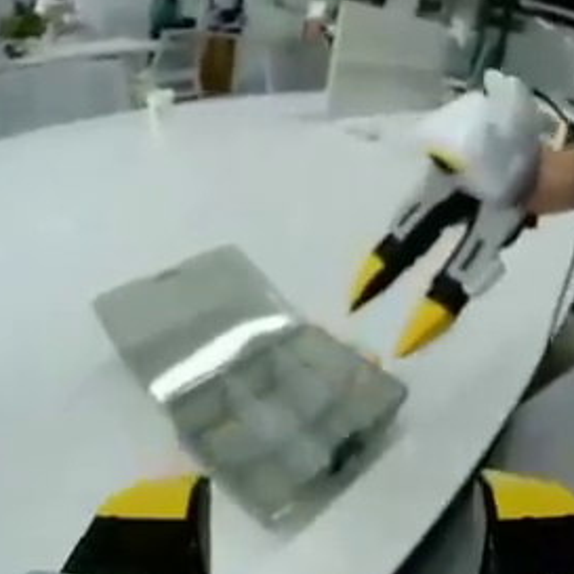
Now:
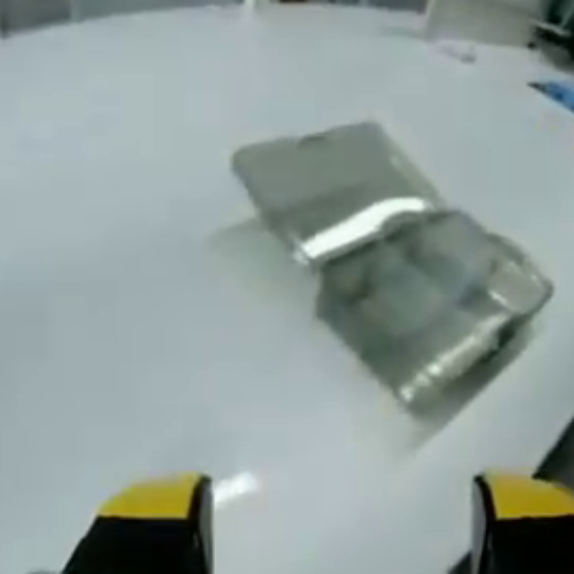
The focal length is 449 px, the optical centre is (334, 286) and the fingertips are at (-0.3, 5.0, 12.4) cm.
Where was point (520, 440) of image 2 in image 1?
[380, 539]
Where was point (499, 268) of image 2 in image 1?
[352, 378]
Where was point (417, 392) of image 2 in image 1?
[270, 508]
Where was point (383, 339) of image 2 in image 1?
[232, 465]
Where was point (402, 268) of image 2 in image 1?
[257, 390]
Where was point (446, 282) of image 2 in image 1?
[300, 400]
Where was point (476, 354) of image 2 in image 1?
[327, 467]
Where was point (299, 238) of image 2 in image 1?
[154, 375]
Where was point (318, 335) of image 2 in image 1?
[182, 461]
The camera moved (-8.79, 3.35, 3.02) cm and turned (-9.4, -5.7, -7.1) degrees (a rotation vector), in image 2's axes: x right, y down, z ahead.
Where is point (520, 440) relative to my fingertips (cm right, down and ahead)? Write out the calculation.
Same point in image 1: (380, 539)
Lens distortion: too large to triangulate
Estimated depth ≈ 28.7 cm
Right of the camera ≈ 13.3 cm
Down from the camera ≈ 11.0 cm
From the fingertips = (right, down, depth) - fingertips = (13.3, 11.0, 28.7) - (-0.3, 5.0, 12.4) = (13.6, 6.0, 16.3) cm
Would the fingertips close on that exact spot? no
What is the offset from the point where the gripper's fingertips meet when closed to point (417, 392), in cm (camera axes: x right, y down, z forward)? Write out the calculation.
Same point in image 1: (270, 508)
Lens distortion: too large to triangulate
Estimated depth ≈ 27.6 cm
Right of the camera ≈ 5.3 cm
Down from the camera ≈ 6.7 cm
From the fingertips = (right, down, depth) - fingertips = (5.3, 6.7, 27.6) - (-0.3, 5.0, 12.4) = (5.6, 1.7, 15.2) cm
Would the fingertips close on that exact spot? no
